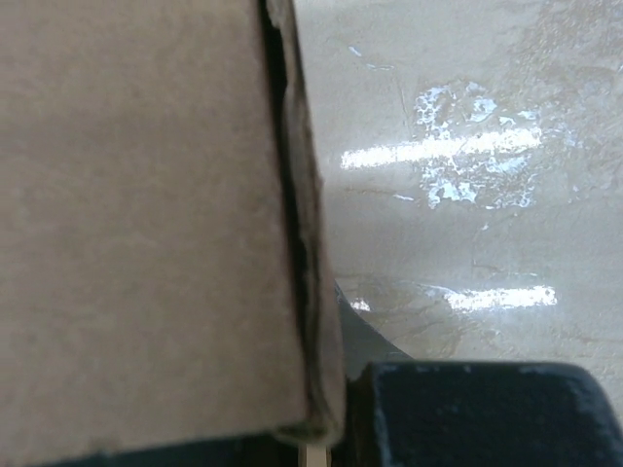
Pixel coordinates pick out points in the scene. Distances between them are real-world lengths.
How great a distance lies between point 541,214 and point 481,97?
81 millimetres

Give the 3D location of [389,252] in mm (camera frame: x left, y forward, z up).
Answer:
(-47, 254, -9)

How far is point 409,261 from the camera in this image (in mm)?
253

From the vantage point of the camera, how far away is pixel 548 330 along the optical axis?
24.2 cm

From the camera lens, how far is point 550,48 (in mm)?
225

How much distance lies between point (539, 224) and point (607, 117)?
0.072 m

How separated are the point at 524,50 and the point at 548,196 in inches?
3.51

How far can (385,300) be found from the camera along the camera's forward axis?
25.8 cm

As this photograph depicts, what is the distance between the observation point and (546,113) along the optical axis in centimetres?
22.9

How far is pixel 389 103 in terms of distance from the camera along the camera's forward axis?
0.244m

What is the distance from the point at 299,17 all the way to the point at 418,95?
0.093 meters

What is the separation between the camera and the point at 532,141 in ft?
0.762

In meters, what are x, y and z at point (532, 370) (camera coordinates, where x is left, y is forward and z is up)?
(-0.019, 0.034, -0.012)

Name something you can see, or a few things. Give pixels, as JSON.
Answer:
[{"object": "cardboard", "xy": [147, 215]}]

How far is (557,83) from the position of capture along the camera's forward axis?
0.226 meters
